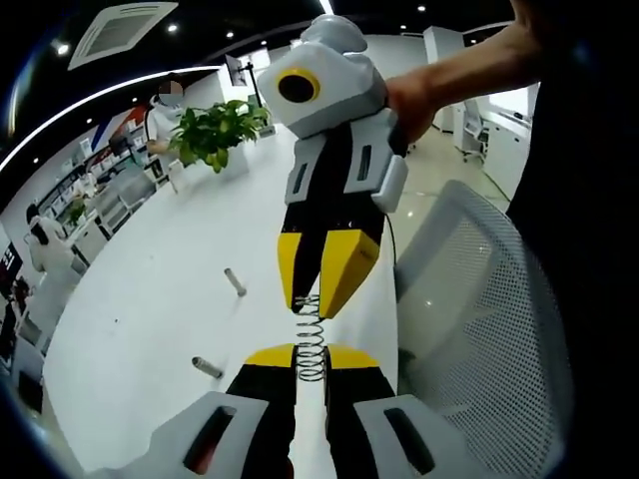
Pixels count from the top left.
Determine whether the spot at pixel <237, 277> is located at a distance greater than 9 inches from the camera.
yes
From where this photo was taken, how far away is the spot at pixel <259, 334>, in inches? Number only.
10.9
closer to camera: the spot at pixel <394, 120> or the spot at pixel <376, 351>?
spot at pixel <394, 120>
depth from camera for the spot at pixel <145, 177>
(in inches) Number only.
64.5
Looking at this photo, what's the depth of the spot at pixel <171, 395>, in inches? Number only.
8.1
